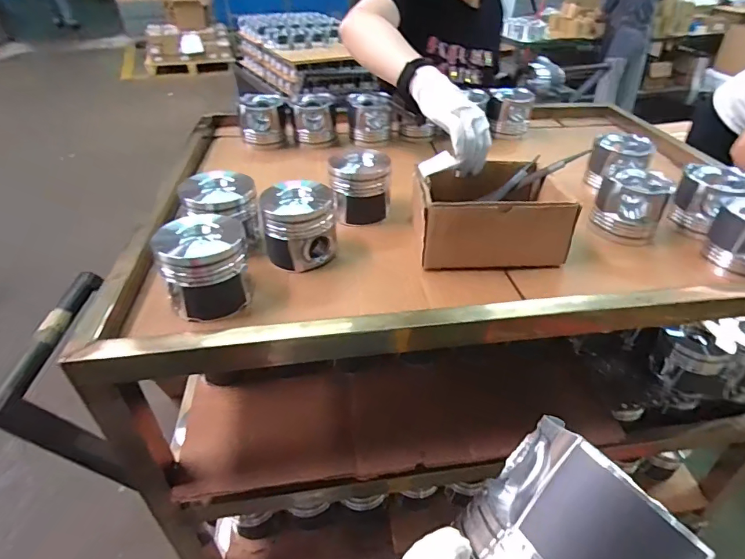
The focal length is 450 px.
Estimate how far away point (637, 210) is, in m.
0.638
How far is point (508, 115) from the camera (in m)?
0.973
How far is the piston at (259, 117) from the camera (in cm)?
95.5
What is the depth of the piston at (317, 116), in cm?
96.1
